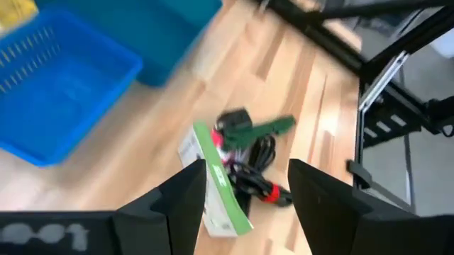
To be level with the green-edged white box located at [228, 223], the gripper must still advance 77mm.
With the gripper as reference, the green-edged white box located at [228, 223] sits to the left.
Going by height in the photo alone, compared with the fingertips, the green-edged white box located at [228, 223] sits lower.
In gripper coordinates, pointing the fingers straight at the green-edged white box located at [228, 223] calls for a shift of 11mm left and 102mm down.
